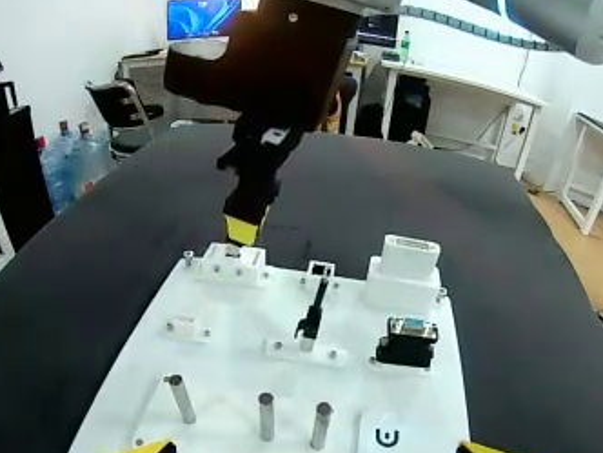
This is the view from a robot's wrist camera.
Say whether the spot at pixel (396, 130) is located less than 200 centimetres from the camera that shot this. No.
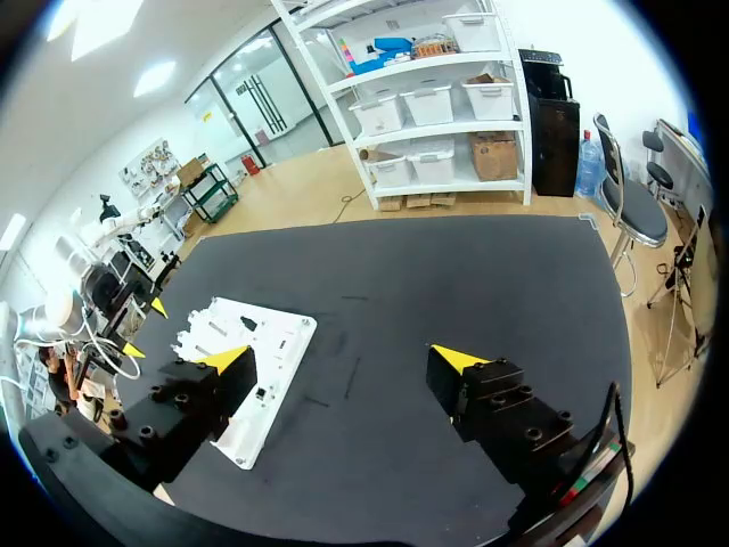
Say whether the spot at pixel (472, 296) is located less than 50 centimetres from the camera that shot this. Yes.
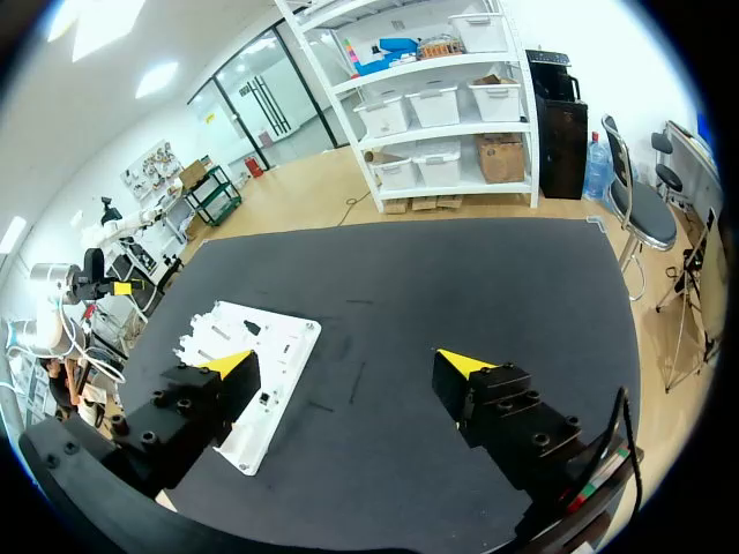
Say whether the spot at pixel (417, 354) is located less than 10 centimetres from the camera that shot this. No.
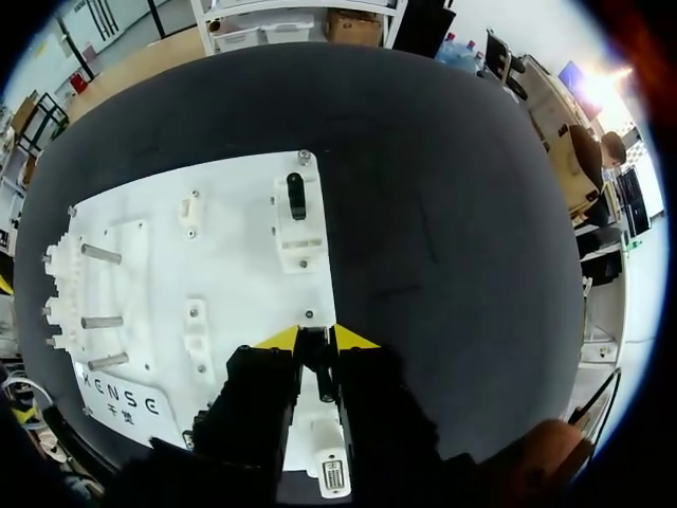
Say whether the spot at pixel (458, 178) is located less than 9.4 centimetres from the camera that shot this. No.
